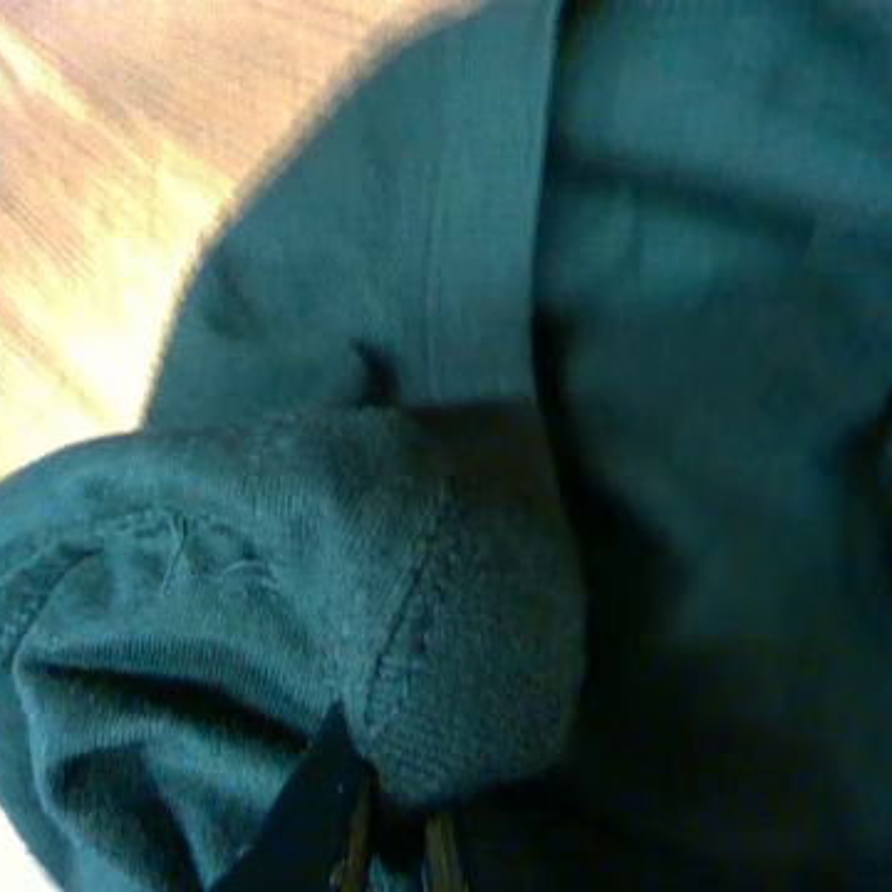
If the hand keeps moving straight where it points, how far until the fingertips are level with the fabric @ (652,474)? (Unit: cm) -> 8.1 cm
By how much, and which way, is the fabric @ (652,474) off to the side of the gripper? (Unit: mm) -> right 55 mm
